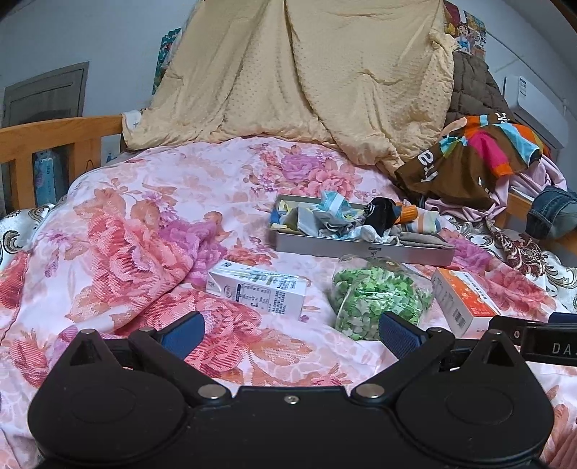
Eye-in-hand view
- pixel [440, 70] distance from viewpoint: 0.729 m
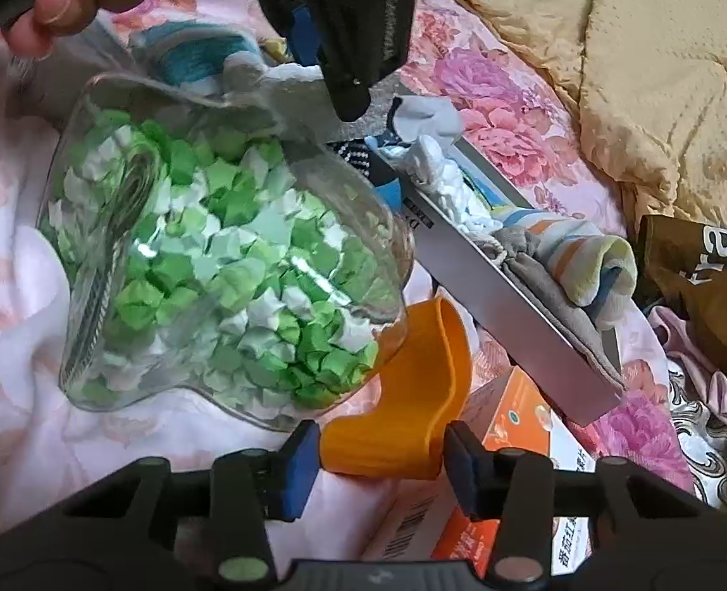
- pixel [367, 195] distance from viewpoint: 0.211 m
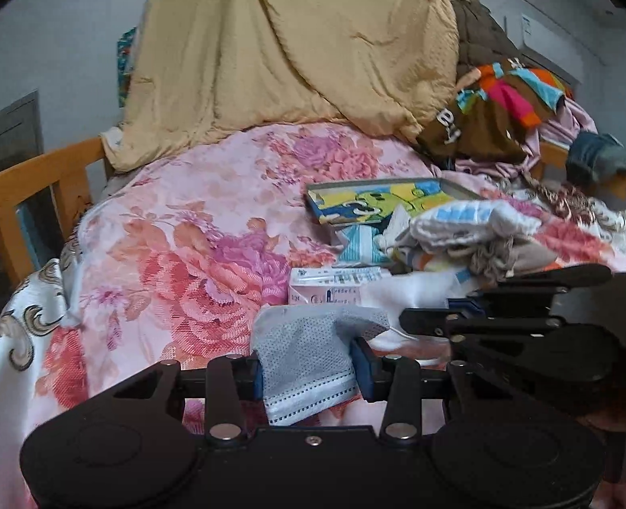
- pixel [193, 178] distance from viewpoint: 0.487 m
